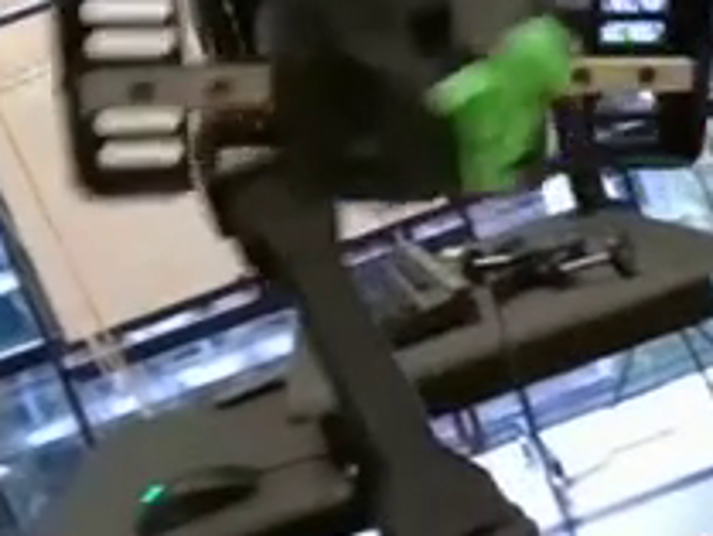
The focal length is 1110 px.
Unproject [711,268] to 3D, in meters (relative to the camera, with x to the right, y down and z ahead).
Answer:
(0.332, 0.001, 1.011)

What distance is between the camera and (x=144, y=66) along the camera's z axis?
0.302 metres

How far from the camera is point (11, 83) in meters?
3.163

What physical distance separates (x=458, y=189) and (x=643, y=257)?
0.876 meters

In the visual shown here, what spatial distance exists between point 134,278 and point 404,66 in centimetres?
299.9

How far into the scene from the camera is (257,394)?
1.459 metres

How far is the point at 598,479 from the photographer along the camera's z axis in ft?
10.327

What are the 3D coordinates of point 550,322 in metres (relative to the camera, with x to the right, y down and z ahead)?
(0.182, 0.052, 1.015)

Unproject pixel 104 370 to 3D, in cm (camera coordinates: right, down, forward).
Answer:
(-73.0, 30.8, 329.6)

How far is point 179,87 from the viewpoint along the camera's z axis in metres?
0.304

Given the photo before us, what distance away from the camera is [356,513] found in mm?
1020

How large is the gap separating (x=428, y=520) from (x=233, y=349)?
105.05 inches

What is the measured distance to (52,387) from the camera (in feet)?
11.810

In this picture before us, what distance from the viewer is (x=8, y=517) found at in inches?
115.39

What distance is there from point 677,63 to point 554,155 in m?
0.045

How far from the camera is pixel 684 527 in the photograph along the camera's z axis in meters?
2.646
